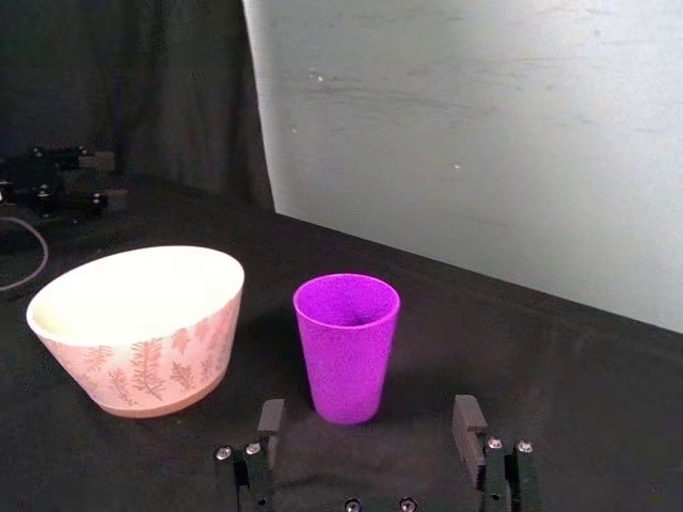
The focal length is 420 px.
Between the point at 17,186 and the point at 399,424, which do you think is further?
the point at 17,186

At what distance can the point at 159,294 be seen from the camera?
34.0 centimetres

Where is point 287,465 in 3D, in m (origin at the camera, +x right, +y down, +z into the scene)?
(-0.032, 0.126, 0.252)

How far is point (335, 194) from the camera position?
3.106 ft

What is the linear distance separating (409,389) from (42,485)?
0.773 feet

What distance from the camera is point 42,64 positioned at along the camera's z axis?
0.719 meters

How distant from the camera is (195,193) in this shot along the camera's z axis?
0.741m

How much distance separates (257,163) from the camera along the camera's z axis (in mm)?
923

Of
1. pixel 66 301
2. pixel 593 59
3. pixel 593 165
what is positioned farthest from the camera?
pixel 593 165

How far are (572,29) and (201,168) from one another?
2.498 feet

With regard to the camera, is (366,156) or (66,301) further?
(366,156)

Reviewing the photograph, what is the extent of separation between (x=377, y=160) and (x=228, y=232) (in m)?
0.386

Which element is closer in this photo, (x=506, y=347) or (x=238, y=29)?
(x=506, y=347)

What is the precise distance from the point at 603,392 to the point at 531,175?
1.457ft

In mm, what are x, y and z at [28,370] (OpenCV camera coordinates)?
(-243, 89, 324)

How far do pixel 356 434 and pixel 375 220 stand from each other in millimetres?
659

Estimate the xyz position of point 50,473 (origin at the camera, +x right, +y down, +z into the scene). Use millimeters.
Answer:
(-171, 127, 245)

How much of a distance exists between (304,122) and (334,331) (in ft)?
2.566

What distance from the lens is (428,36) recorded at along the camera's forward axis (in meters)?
0.697

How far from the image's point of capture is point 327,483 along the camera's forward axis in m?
0.242

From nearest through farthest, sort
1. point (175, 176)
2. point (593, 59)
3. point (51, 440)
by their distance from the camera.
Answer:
point (51, 440)
point (593, 59)
point (175, 176)

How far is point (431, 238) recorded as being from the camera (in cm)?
82.6

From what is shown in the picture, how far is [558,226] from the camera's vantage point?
67.0 centimetres
